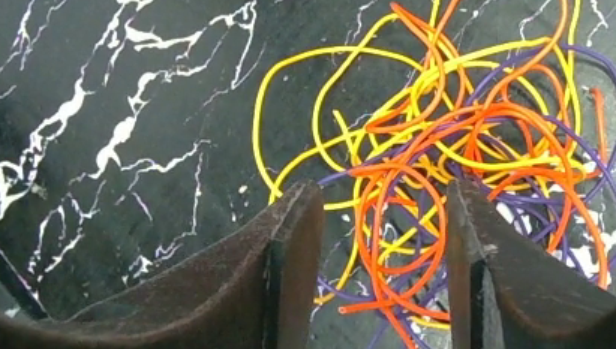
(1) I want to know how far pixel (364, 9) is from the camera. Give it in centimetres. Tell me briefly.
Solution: It's 27.9cm away.
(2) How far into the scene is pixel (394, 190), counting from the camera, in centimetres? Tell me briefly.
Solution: 26.8cm.
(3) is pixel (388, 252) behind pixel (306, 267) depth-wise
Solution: Yes.
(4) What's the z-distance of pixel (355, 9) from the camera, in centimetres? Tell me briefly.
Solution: I'd say 28.0cm.
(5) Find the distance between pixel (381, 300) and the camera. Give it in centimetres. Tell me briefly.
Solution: That's 26.1cm.
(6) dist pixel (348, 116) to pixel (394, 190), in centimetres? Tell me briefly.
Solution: 3.9cm or so.
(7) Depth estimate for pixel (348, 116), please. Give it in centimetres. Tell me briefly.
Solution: The camera is 28.0cm from pixel (348, 116).
